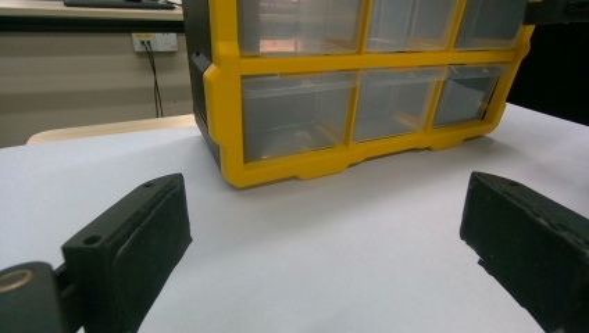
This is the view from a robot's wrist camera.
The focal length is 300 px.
Euclidean distance the yellow-framed plastic drawer cabinet at (299, 163) to point (353, 157): 6.9 cm
point (35, 158) to point (209, 82) depth separation: 9.5 cm
nearer the camera, point (546, 135) or the yellow-framed plastic drawer cabinet at (299, 163): the yellow-framed plastic drawer cabinet at (299, 163)
point (353, 157) camera range: 33.5 cm
sensor-to-point (268, 68) distance: 25.0 cm
greater camera distance (point (539, 131), point (152, 86)): point (152, 86)
